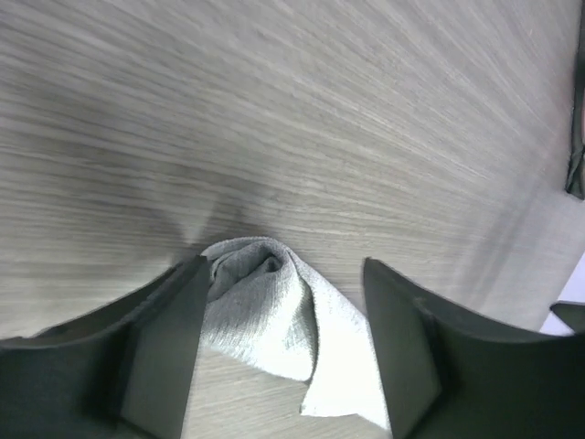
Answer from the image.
Q: Could you check if pixel [279, 247] is closer to the camera than 10 cm?
[1] No [2] Yes
A: 1
Q: Could you check if pixel [454, 416] is closer to the camera than 14 cm?
[1] Yes [2] No
A: 1
Q: Could you check if pixel [329, 116] is closer to the camera than 40 cm?
[1] Yes [2] No
A: 1
Q: Could you check if pixel [182, 325] is closer to the camera than 20 cm?
[1] No [2] Yes
A: 2
Q: Could you check if pixel [291, 187] is closer to the camera than 10 cm?
[1] No [2] Yes
A: 1
Q: Could you check if pixel [149, 88] is closer to the camera than 30 cm?
[1] Yes [2] No
A: 1
Q: From the viewpoint of this shot, is pixel [296, 73] under 36 cm away?
[1] No [2] Yes
A: 2
Q: Quick check: how far is pixel [182, 325] from pixel [296, 73]?
[1] 26.8 cm [2] 17.4 cm [3] 11.3 cm
A: 3
